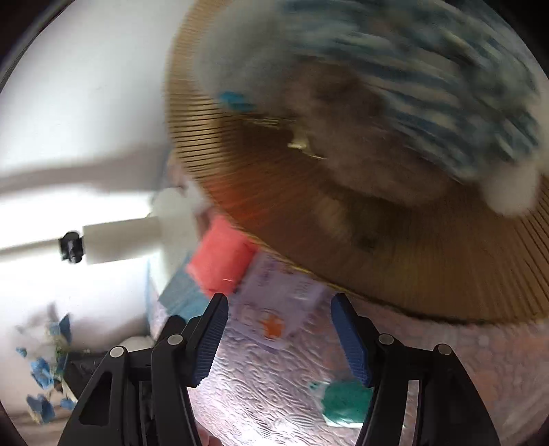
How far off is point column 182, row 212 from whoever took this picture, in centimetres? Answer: 21.3 centimetres
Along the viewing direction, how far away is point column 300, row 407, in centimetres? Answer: 18.2 centimetres
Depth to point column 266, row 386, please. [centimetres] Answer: 20.6 centimetres
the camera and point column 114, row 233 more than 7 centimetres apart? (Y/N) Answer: Y
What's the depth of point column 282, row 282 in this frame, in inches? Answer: 6.4 inches
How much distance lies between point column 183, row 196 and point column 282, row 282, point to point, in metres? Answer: 0.137 metres
